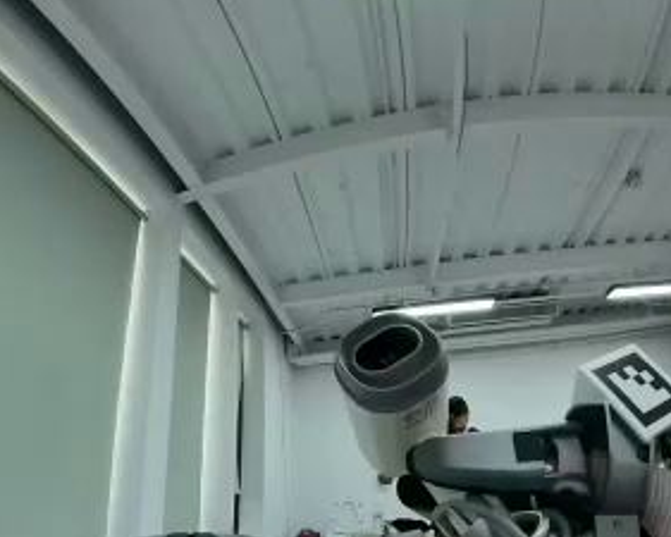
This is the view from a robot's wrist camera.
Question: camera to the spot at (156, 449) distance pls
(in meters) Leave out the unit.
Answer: 1.356

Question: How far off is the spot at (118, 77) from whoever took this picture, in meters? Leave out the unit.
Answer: 1.404

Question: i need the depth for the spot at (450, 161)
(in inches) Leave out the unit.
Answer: 85.0

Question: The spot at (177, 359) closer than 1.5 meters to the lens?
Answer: No.

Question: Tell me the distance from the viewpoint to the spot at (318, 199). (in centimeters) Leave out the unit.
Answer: 263.0

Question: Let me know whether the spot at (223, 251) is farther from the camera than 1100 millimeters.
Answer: Yes.

